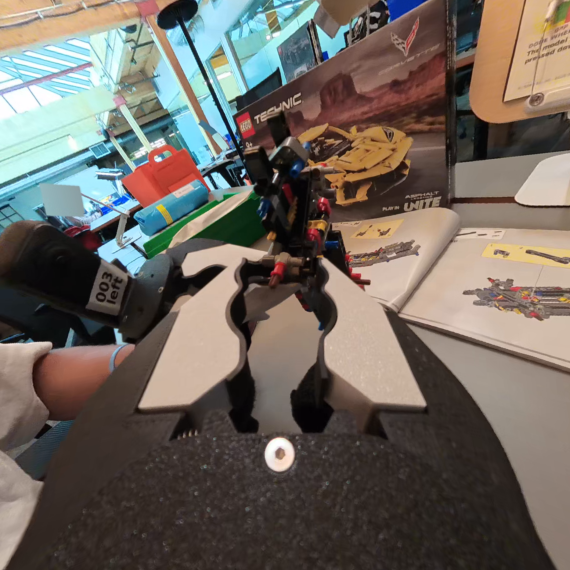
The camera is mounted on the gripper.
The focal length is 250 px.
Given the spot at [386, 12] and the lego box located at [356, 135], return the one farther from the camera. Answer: the spot at [386, 12]
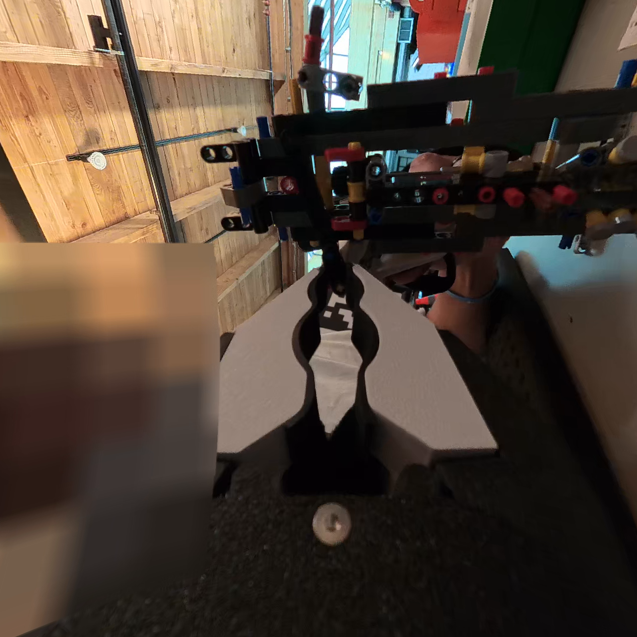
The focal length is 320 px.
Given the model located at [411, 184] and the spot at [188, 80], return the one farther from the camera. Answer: the spot at [188, 80]
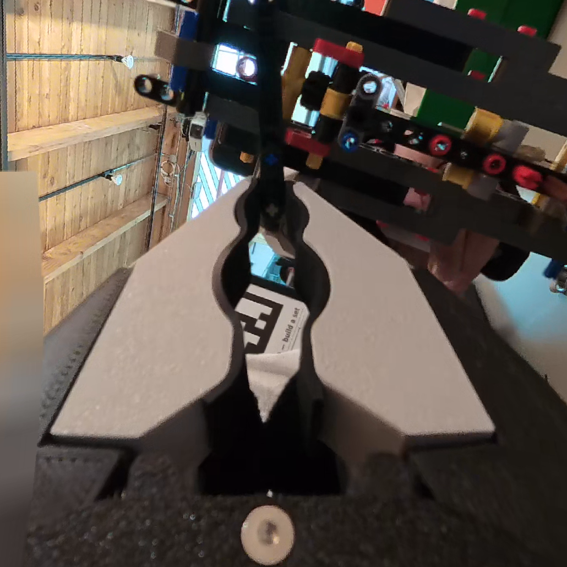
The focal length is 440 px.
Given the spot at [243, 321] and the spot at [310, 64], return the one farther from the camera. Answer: the spot at [243, 321]
